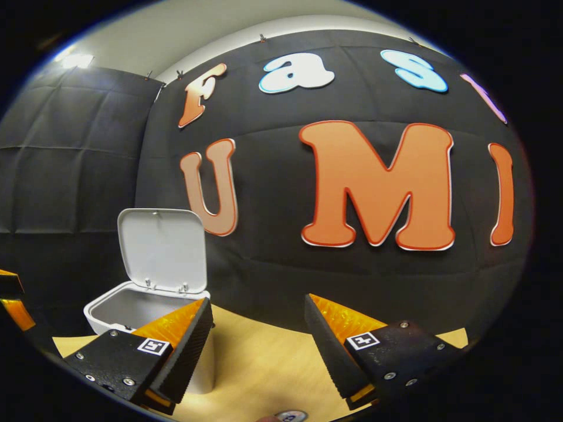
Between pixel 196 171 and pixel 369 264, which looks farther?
pixel 196 171

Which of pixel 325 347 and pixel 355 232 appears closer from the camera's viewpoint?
pixel 325 347

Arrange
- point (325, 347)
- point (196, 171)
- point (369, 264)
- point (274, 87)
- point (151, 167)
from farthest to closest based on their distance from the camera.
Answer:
point (151, 167)
point (196, 171)
point (274, 87)
point (369, 264)
point (325, 347)

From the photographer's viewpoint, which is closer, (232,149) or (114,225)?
(232,149)

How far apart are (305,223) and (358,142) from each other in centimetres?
23.6

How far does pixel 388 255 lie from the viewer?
349 millimetres

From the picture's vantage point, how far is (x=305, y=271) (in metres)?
0.437

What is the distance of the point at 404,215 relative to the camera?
326 mm

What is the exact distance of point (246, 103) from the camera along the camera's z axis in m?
0.489

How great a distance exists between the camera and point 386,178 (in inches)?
13.27

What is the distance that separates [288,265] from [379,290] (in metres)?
0.243

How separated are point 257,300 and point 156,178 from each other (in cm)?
68.8

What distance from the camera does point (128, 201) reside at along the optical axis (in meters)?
0.699

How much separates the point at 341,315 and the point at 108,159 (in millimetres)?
1018

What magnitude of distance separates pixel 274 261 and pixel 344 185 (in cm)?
27.1

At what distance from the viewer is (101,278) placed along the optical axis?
1.702 feet

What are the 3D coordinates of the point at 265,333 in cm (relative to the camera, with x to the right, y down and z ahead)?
(-3.0, 44.3, 48.1)

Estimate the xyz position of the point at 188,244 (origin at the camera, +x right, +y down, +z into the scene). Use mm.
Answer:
(-173, 72, 315)

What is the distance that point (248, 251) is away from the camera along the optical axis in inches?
19.73

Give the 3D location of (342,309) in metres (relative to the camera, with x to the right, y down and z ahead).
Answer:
(0.047, 0.079, 0.114)

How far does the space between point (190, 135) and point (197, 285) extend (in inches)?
22.79

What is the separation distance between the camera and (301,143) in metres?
0.413

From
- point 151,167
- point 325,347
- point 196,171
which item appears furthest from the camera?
point 151,167
